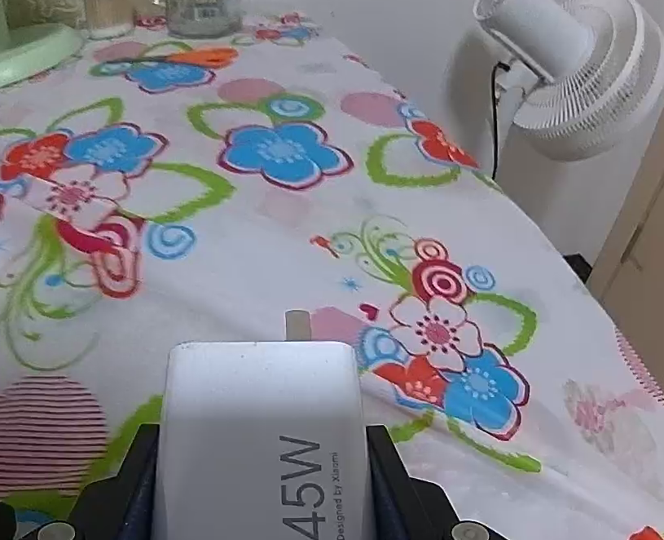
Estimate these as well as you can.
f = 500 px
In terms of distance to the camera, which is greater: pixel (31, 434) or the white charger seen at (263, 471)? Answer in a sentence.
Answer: From the camera's viewpoint, the farther of pixel (31, 434) and the white charger seen at (263, 471) is pixel (31, 434).
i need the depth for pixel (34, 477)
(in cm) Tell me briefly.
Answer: The camera sees pixel (34, 477) at a depth of 13.9 cm.
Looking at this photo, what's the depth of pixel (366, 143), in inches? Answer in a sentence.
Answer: From where the picture was taken, pixel (366, 143) is about 12.6 in away.
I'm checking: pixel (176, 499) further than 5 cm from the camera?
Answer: yes
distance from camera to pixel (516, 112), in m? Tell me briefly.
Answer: Pixel (516, 112) lies at roughly 0.671 m from the camera.
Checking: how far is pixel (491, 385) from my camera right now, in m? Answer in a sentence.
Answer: From the viewpoint of this photo, pixel (491, 385) is 0.189 m away.
